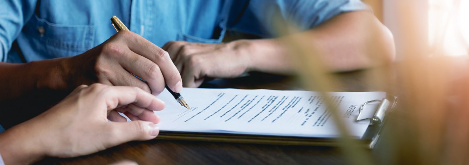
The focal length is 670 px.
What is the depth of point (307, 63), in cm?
36.9
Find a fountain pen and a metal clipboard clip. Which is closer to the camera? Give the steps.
Fountain pen: pixel (175, 95), depth ≈ 80.5 cm
Metal clipboard clip: pixel (379, 110), depth ≈ 71.2 cm
Compare the depths: 71.2 < 80.5
Answer: metal clipboard clip
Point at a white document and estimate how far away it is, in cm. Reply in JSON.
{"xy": [263, 112], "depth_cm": 76.5}
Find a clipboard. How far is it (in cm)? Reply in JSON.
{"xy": [295, 141], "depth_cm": 67.9}
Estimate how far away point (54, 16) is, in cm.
117.9
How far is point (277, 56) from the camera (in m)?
1.015
